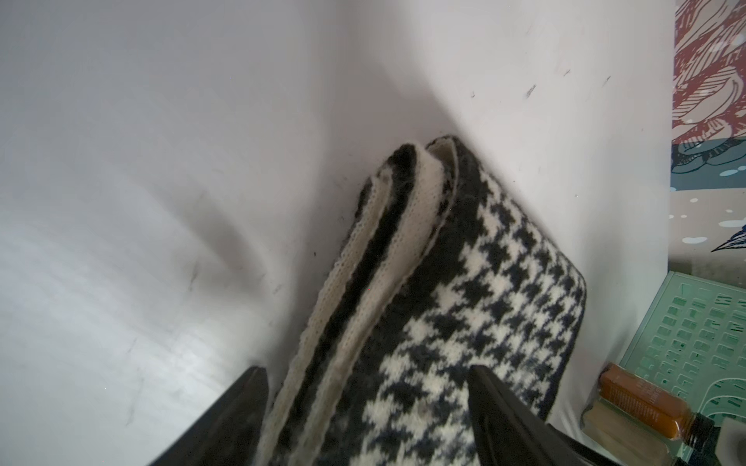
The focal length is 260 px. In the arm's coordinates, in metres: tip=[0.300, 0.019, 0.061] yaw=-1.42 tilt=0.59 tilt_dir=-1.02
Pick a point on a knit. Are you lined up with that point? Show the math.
Knit: at (449, 290)
Going straight down, the gripper lands at: (360, 363)
Error right in the picture ≈ 0.042 m
Error up in the picture ≈ 0.019 m
Picture right, in the arm's axes = (cos(yaw), sin(yaw)) = (cos(-1.42), sin(-1.42)) = (0.150, -0.989)
Picture up, in the arm's axes = (-sin(yaw), cos(yaw)) = (0.989, 0.150)
Move = error right × picture right + error up × picture up = 0.042 × (0.150, -0.989) + 0.019 × (0.989, 0.150) = (0.025, -0.039) m
New position = tip + move = (0.300, 0.019) + (0.025, -0.039) = (0.325, -0.020) m
Distance to move = √(0.025² + (-0.039)²) = 0.046 m
Lined up (within 0.02 m)? 0.046 ≥ 0.02, so no
